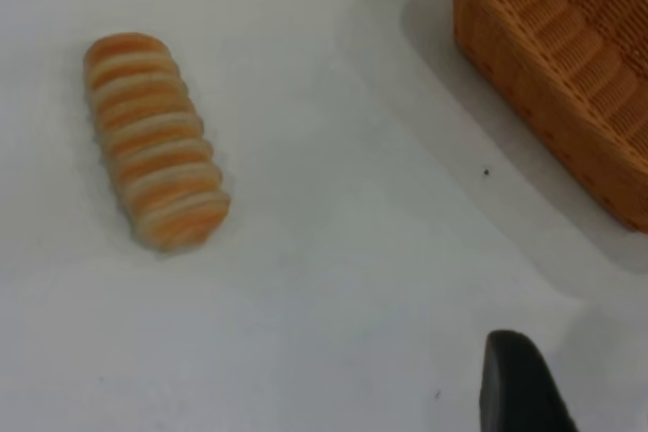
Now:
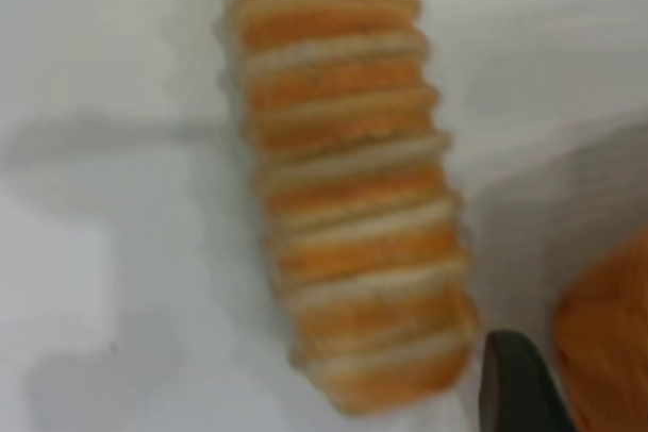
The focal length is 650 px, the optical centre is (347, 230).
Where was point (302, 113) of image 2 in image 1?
[119, 107]
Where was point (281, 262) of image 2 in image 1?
[119, 178]
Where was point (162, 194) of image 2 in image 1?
[58, 168]
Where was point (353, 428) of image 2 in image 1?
[179, 277]
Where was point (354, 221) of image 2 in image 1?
[150, 148]
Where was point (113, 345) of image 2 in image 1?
[36, 240]
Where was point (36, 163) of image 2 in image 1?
out of view
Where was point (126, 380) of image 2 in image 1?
[45, 257]
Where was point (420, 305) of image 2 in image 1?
[189, 182]
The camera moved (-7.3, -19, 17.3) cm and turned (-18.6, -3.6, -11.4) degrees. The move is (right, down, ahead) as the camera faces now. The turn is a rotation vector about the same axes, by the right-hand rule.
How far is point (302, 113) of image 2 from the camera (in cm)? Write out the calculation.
Match in image 1: (119, 107)
Lens distortion: small
Corrected for the turn = (119, 107) rotated by (18.6, 3.6, 11.4) degrees = (191, -175)
Parallax in y = -175 - 113 = -288 px
Pixels from centre = -175 - 230 = -405 px
Depth = (focal length * move down - pixels from centre * move ahead) / parallax = (650 * (-19) - (-405) * 17.3) / (-288) = (-12350 - (-7006.5)) / (-288) = -5343.5 / (-288) = 18.6 cm
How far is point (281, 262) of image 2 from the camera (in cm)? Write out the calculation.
Match in image 1: (119, 178)
Lens distortion: small
Corrected for the turn = (119, 178) rotated by (18.6, 3.6, 11.4) degrees = (183, -89)
Parallax in y = -89 - 262 = -351 px
Pixels from centre = -89 - 230 = -319 px
Depth = (focal length * move down - pixels from centre * move ahead) / parallax = (650 * (-19) - (-319) * 17.3) / (-351) = (-12350 - (-5518.7)) / (-351) = -6831.3 / (-351) = 19.5 cm
